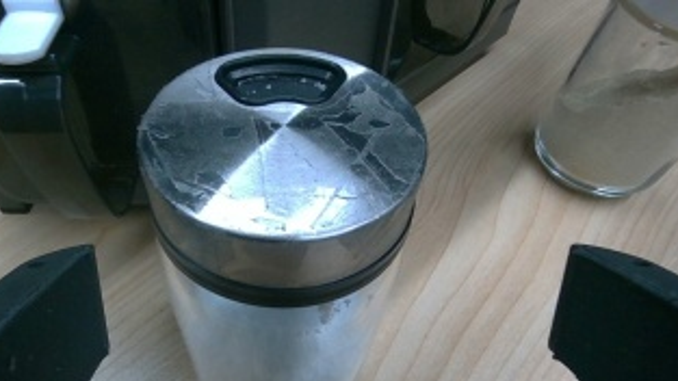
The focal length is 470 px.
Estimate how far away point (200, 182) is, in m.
0.080
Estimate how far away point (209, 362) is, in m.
0.121
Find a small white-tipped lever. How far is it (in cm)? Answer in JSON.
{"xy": [20, 40], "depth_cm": 10.6}
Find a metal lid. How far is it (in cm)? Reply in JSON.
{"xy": [282, 143], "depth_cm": 8.6}
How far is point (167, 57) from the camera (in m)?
0.142
